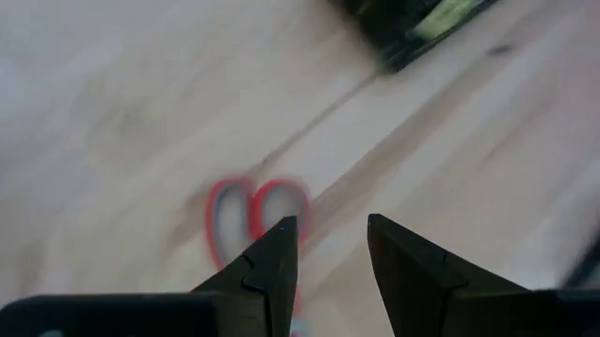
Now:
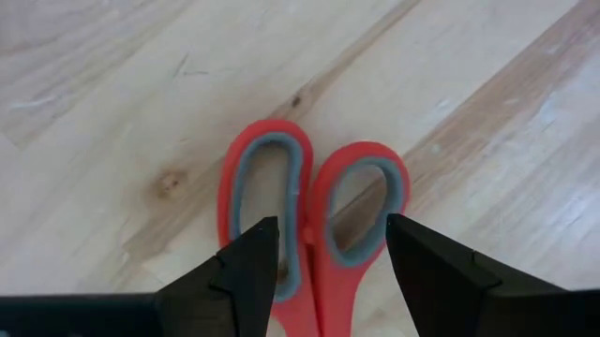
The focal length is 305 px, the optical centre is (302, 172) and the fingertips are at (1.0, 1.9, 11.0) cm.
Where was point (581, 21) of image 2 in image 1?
[412, 129]
